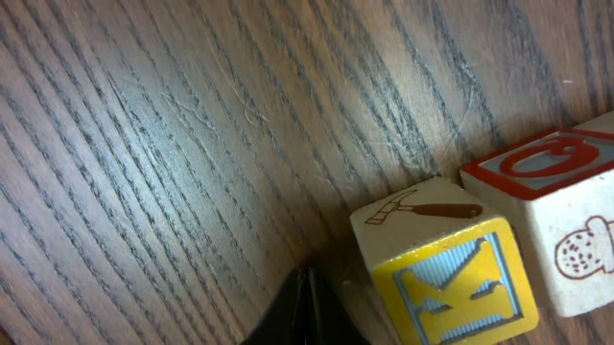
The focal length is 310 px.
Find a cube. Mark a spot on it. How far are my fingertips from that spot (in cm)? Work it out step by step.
Where the fingertips would meet: at (303, 285), depth ~ 9.5 cm
Cube: at (436, 239), depth ~ 6.4 cm
Forward = object depth - fingertip depth = 6.4 - 9.5 = -3.1 cm
Right of the fingertips ~ 2.7 cm
Down from the fingertips ~ -2.1 cm
Total distance = sqrt(forward**2 + right**2 + down**2) = sqrt((-3.1)**2 + 2.7**2 + (-2.1)**2) = 4.6 cm
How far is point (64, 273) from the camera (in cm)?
10.1
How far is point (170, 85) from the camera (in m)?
0.086
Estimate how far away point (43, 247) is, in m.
0.099
